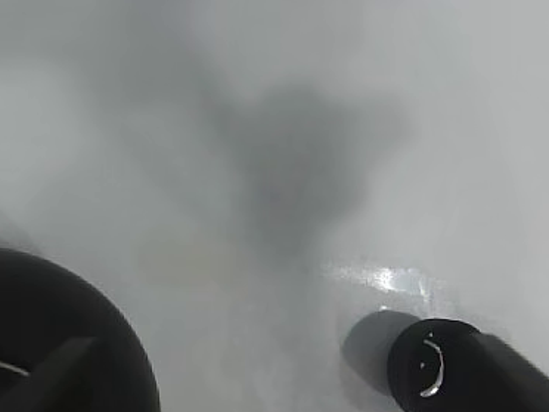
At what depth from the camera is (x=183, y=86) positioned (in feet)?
1.059

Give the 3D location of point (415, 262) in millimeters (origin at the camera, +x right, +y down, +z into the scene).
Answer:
(70, 28, 360)

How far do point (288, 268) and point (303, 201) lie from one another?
0.032 metres

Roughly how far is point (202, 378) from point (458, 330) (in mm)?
129

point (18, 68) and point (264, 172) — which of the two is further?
point (264, 172)

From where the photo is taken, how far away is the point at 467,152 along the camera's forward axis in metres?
0.375

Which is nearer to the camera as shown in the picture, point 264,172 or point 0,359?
point 0,359

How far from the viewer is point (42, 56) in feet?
0.991

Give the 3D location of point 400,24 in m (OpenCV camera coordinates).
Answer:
(0.064, -0.092, 0.367)

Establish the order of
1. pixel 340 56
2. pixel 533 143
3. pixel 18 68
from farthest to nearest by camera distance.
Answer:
pixel 533 143 > pixel 340 56 > pixel 18 68

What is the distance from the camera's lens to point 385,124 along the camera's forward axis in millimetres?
359

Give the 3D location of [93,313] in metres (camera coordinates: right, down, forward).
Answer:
(-0.060, 0.036, 0.242)

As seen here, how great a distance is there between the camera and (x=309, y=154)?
0.343 metres

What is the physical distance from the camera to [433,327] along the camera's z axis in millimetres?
354

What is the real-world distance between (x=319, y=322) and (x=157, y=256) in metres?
0.082

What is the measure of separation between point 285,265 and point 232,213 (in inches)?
1.37

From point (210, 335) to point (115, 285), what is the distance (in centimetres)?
4.7

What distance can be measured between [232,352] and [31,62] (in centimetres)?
14.9

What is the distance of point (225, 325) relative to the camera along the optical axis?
32.2 cm

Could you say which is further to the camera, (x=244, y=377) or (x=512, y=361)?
(x=244, y=377)

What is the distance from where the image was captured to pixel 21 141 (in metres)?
0.297

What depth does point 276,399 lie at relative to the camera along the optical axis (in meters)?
0.328

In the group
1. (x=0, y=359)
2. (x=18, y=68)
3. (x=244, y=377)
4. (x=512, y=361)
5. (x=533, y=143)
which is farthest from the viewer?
(x=533, y=143)
